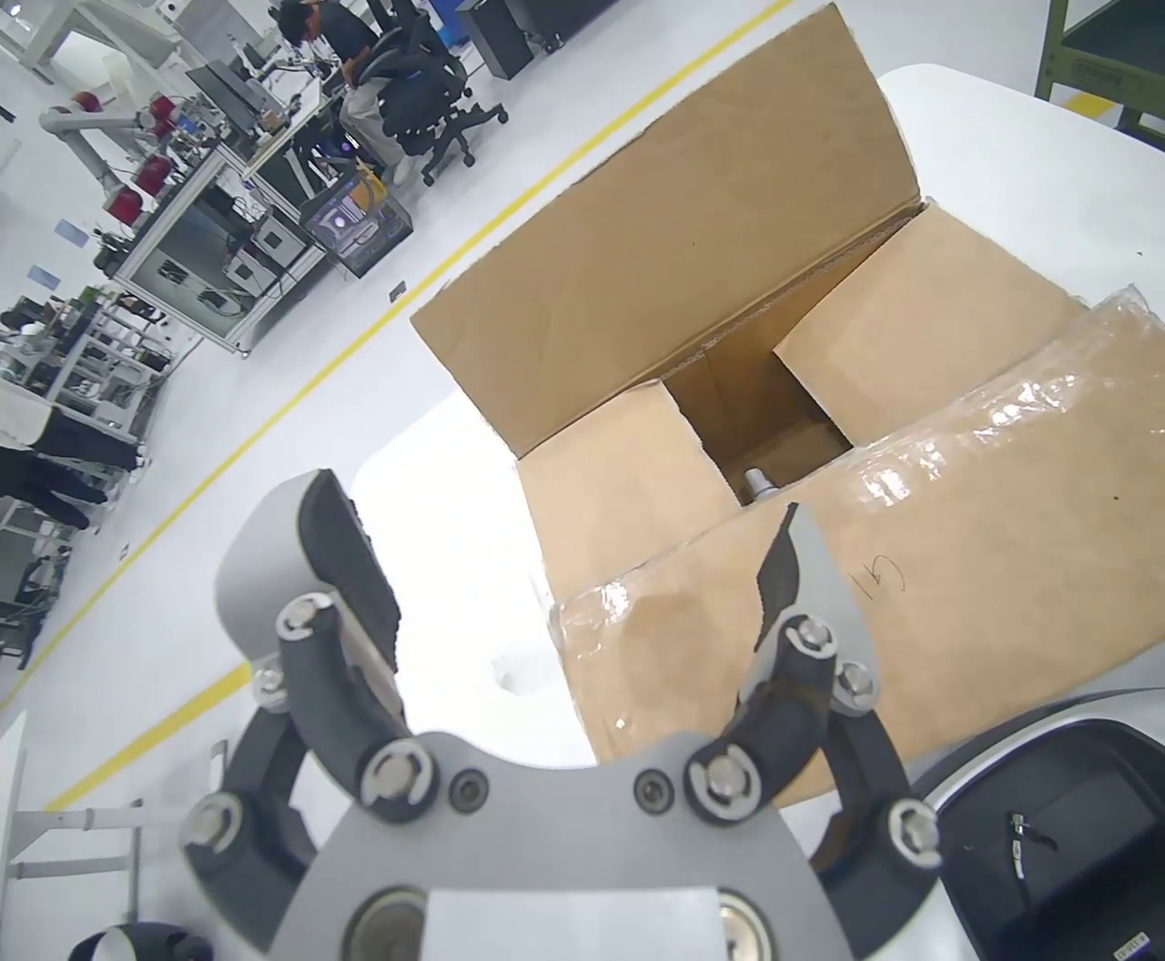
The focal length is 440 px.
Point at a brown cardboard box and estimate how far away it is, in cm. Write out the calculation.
Location: (997, 539)
Edge pixels: (836, 460), (984, 727)
Apparent size = √((984 − 836)² + (727 − 460)²) = 305 px
True size ≈ 12.4 cm
Distance = focal length × true size ÷ apparent size = 440 × 12.4 ÷ 305 = 17.9 cm
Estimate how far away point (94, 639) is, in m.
2.616
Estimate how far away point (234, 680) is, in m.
1.692
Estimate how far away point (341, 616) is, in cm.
8.7
